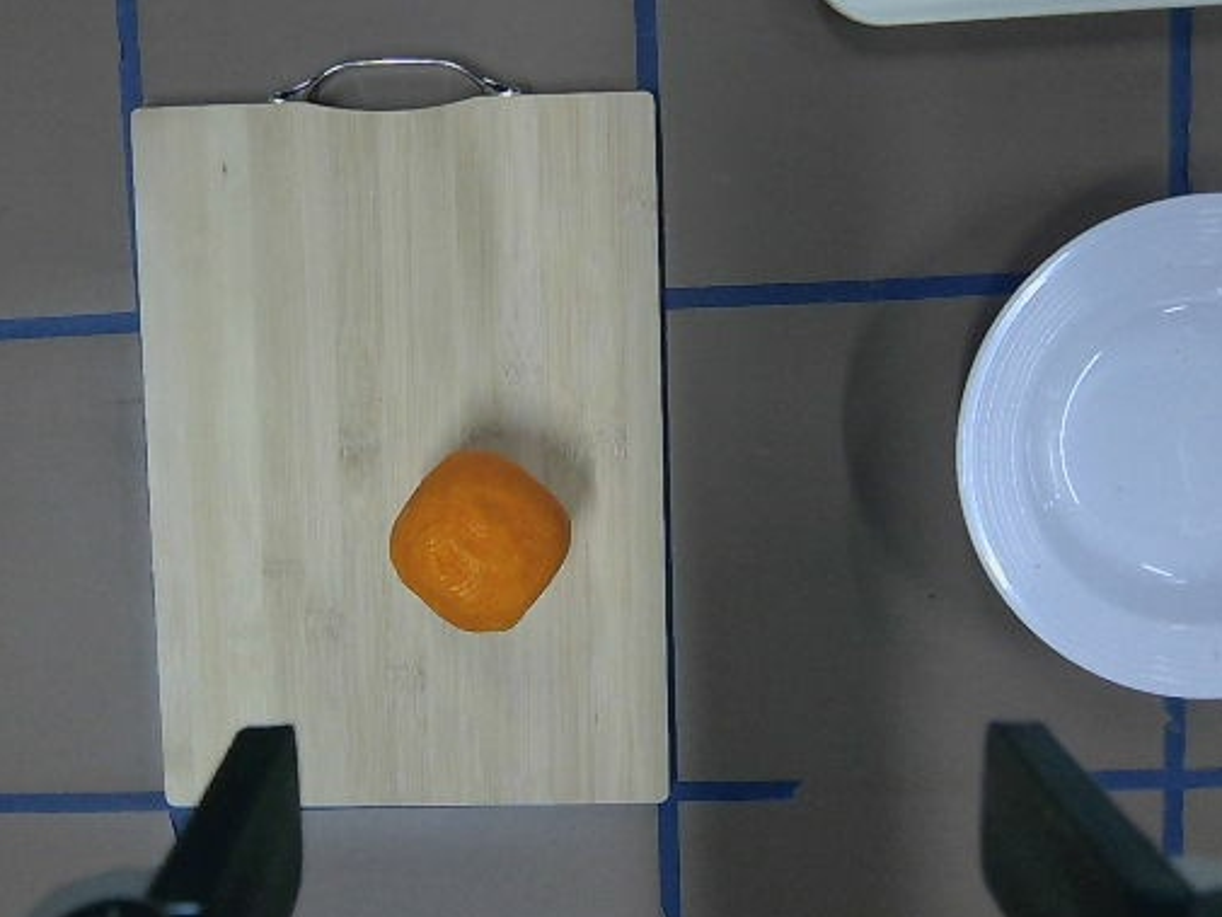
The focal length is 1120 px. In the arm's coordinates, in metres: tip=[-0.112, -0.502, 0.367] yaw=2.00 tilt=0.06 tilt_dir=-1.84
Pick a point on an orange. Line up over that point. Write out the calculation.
Orange: at (480, 538)
Where the gripper would land: (605, 418)
Gap right in the picture ≈ -0.052 m
Gap up in the picture ≈ -0.041 m
Picture right, in the arm's axes = (cos(yaw), sin(yaw)) = (cos(2.00), sin(2.00)) = (-0.416, 0.909)
Picture up, in the arm's axes = (-sin(yaw), cos(yaw)) = (-0.909, -0.416)
Move = gap right × picture right + gap up × picture up = -0.052 × (-0.416, 0.909) + (-0.041) × (-0.909, -0.416) = (0.059, -0.030) m
Goal = tip + move = (-0.112, -0.502) + (0.059, -0.030) = (-0.053, -0.532) m
Distance to move = √(0.059² + (-0.030)²) = 0.066 m
Already lined up (within 0.02 m)? 0.066 ≥ 0.02, so no
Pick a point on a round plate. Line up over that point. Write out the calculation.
Round plate: at (1136, 405)
Where the gripper would land: (605, 418)
Gap right in the picture ≈ 0.245 m
Gap up in the picture ≈ 0.005 m
Picture right, in the arm's axes = (cos(yaw), sin(yaw)) = (cos(2.00), sin(2.00)) = (-0.416, 0.909)
Picture up, in the arm's axes = (-sin(yaw), cos(yaw)) = (-0.909, -0.416)
Move = gap right × picture right + gap up × picture up = 0.245 × (-0.416, 0.909) + 0.005 × (-0.909, -0.416) = (-0.106, 0.221) m
Goal = tip + move = (-0.112, -0.502) + (-0.106, 0.221) = (-0.218, -0.281) m
Distance to move = √((-0.106)² + 0.221²) = 0.245 m
Already lined up (within 0.02 m)? 0.245 ≥ 0.02, so no
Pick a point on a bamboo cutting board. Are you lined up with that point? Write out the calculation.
Bamboo cutting board: at (383, 291)
Where the gripper would land: (605, 418)
Gap right in the picture ≈ -0.102 m
Gap up in the picture ≈ 0.060 m
Picture right, in the arm's axes = (cos(yaw), sin(yaw)) = (cos(2.00), sin(2.00)) = (-0.416, 0.909)
Picture up, in the arm's axes = (-sin(yaw), cos(yaw)) = (-0.909, -0.416)
Move = gap right × picture right + gap up × picture up = -0.102 × (-0.416, 0.909) + 0.060 × (-0.909, -0.416) = (-0.012, -0.118) m
Goal = tip + move = (-0.112, -0.502) + (-0.012, -0.118) = (-0.124, -0.620) m
Distance to move = √((-0.012)² + (-0.118)²) = 0.119 m
Lined up (within 0.02 m)? 0.119 ≥ 0.02, so no
